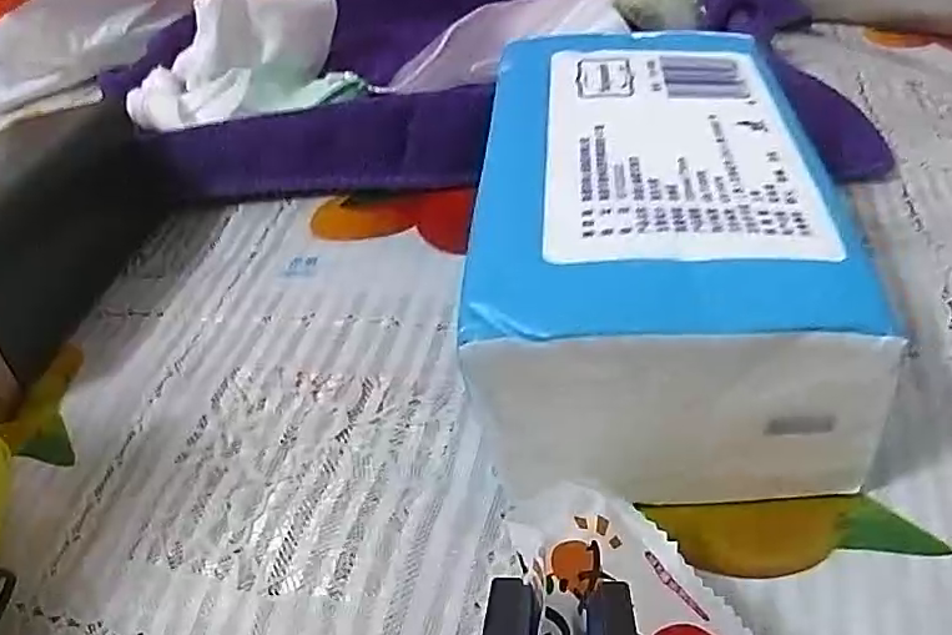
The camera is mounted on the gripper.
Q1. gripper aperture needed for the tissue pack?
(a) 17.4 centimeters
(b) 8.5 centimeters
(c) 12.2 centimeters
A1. (b)

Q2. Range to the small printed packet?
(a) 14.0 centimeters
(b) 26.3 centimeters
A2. (a)

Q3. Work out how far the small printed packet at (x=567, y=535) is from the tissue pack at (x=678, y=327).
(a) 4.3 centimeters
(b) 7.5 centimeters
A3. (a)

